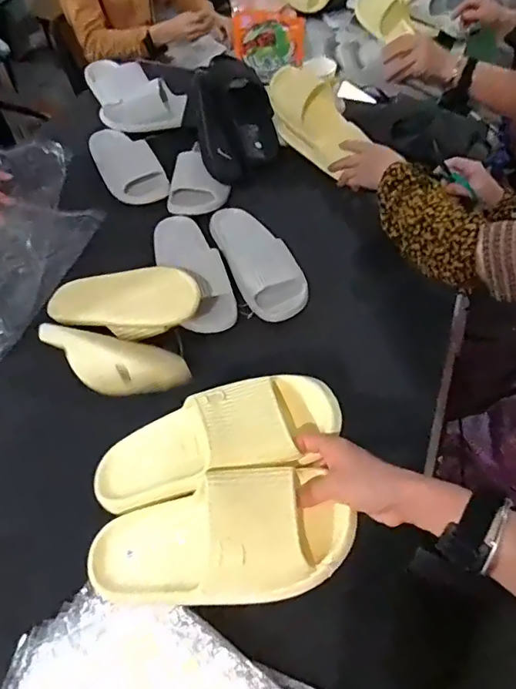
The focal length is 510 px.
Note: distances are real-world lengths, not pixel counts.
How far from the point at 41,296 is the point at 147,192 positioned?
0.29 m

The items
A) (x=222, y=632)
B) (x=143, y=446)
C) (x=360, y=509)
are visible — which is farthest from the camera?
(x=143, y=446)

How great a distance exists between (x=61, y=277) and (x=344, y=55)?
83.8 cm

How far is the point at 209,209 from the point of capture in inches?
37.08

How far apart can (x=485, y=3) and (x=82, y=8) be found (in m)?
1.28

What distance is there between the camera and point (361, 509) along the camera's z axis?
43.8 centimetres

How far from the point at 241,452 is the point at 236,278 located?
42.8 cm

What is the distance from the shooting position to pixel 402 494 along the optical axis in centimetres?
42.3

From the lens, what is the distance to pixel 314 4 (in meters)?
1.75

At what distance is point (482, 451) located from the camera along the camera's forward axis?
0.89m

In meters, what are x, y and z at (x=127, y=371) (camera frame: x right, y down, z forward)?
(-0.153, 0.031, 0.597)

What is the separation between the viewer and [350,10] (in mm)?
1662

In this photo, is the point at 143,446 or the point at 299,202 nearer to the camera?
the point at 143,446

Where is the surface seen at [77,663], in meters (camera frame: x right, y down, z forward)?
(-0.171, 0.302, 0.484)

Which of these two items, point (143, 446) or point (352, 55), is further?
point (352, 55)

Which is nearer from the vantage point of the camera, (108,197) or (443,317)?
(443,317)

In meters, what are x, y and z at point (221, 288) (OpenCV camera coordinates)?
(-0.058, -0.088, 0.804)

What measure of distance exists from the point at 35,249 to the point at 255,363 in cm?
41.3

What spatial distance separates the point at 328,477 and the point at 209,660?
0.22 meters

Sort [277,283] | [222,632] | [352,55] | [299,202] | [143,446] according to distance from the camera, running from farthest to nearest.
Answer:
1. [352,55]
2. [299,202]
3. [277,283]
4. [143,446]
5. [222,632]

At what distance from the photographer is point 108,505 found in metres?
0.54

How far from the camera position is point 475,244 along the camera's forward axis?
0.70 meters

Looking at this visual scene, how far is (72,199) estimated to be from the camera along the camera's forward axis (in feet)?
3.17
